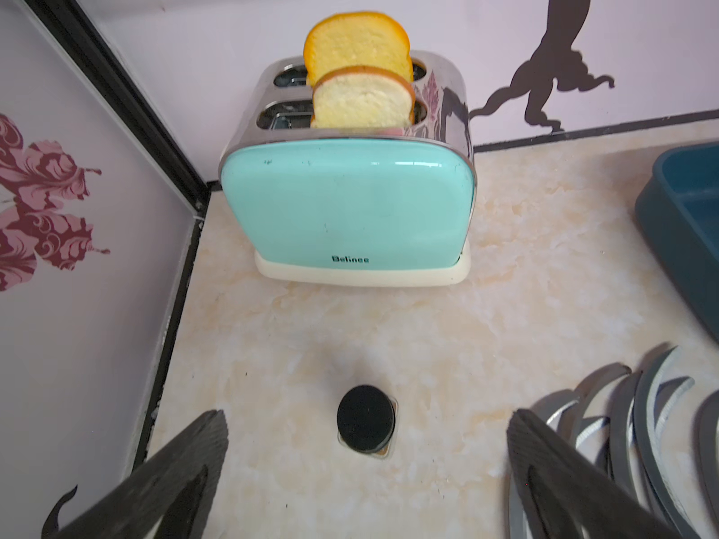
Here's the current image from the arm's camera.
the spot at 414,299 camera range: 37.4 cm.
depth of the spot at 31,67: 30.0 cm.
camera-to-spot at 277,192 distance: 26.6 cm.
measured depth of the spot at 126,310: 38.3 cm.
